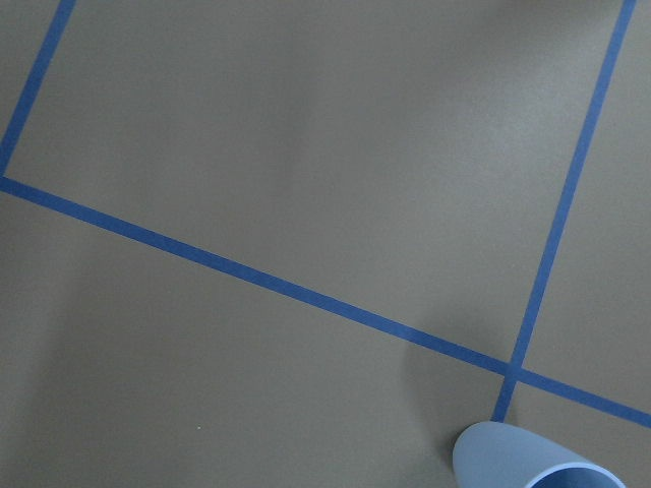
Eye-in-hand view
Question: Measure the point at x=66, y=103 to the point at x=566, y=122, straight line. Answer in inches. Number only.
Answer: 14.7

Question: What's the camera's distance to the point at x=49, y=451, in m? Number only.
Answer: 0.323

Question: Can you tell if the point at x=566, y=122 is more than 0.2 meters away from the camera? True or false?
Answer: true

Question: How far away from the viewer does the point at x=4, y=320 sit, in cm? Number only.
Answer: 32.3

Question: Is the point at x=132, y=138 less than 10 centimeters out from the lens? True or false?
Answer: false

